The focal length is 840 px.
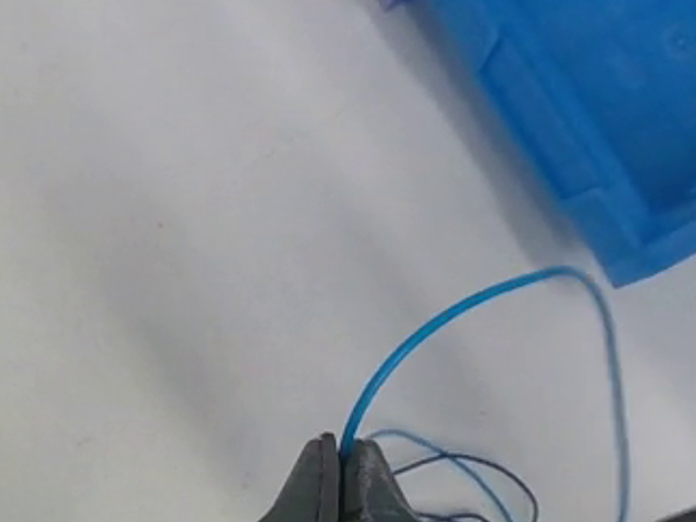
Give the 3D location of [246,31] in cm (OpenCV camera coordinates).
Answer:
(-4.3, -9.7, 37.4)

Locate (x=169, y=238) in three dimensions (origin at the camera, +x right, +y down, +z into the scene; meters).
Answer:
(-0.073, -0.009, 0.348)

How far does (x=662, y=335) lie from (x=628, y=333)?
1.7 cm

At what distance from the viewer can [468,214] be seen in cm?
37.7

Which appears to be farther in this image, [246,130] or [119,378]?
[246,130]

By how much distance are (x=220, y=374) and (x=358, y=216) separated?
90mm

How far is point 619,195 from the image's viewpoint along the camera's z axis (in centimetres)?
33.2

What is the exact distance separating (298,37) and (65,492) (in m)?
0.214

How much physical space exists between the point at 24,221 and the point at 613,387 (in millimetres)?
260

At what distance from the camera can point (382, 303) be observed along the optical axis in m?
0.360

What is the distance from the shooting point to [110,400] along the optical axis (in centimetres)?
32.9

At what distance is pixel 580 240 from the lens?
1.263 feet

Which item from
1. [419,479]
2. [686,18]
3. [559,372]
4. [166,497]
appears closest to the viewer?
[166,497]

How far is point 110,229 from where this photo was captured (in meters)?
0.344

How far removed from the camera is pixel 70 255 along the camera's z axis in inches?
13.31

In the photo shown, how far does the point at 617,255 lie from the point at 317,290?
0.124 metres

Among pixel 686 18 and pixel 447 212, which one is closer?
pixel 447 212

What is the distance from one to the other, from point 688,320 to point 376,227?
0.153 metres

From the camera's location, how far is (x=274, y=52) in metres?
0.375

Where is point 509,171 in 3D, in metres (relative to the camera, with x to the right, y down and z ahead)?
(0.073, -0.039, 0.385)

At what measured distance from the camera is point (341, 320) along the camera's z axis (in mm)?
355

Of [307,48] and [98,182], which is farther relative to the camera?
[307,48]

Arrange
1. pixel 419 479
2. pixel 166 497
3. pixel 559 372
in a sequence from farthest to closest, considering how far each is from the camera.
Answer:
pixel 559 372 > pixel 419 479 > pixel 166 497
